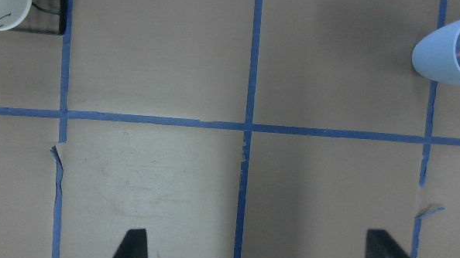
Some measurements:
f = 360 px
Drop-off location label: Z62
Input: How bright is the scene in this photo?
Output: Rather dim, with muted colours
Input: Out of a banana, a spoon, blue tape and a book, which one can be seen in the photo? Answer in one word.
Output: Tape
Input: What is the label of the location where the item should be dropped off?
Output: The item should be dropped off at Z62.
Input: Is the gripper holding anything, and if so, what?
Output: No, nothing visible
Input: distance left right from fingers to the cup @ (444,54)? Roughly is fine.
Output: 22 cm to the right
